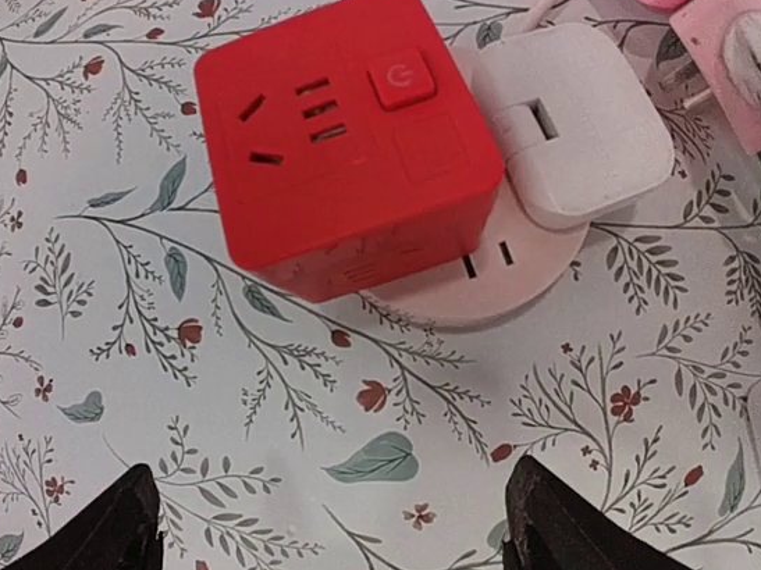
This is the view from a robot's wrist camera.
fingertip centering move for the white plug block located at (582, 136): right: 78mm; up: 64mm
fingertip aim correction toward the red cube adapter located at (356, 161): right: 5mm; up: 63mm
